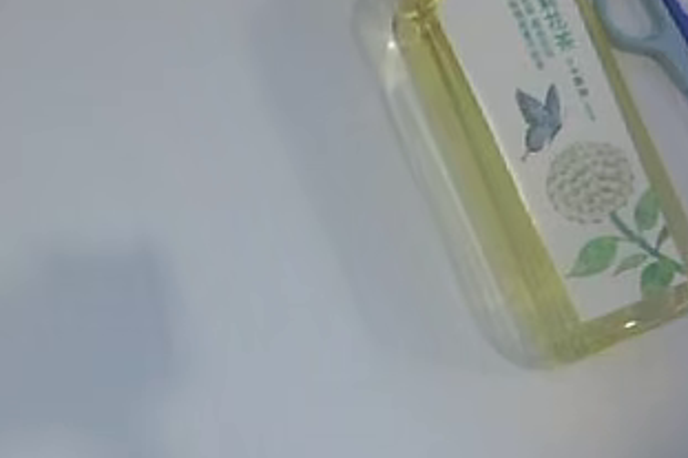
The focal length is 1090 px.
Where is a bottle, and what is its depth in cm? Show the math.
Position in the image: (587, 248)
Endpoints: (415, 100), (598, 22)
Size in pixels = √((598 − 415)² + (100 − 22)²) = 199 px
Physical size ≈ 6.6 cm
Depth = focal length × physical size / size in pixels = 1090 × 6.6 / 199 = 36.2 cm
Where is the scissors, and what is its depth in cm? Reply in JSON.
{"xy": [680, 40], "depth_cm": 40.7}
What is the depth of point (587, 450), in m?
0.39
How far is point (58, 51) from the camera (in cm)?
38.6
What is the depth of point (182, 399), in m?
0.37
